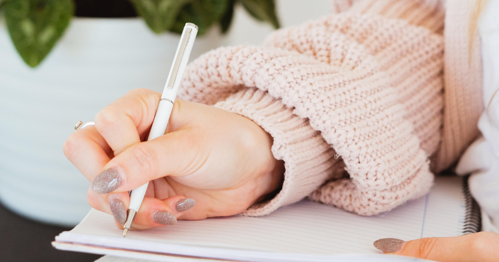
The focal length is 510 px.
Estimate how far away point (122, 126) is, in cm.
28.4
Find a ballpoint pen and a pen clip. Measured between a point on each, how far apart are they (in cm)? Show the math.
Ballpoint pen: at (165, 109), depth ≈ 30.2 cm
Pen clip: at (179, 58), depth ≈ 30.3 cm
Offset across the image ≈ 3.2 cm
Depth offset = 30.3 - 30.2 = 0.1 cm
Distance = sqrt(offset across the image^2 + depth offset^2) = sqrt(3.2^2 + 0.1^2) = 3.2 cm
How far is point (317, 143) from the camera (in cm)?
36.9
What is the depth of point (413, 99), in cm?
44.1
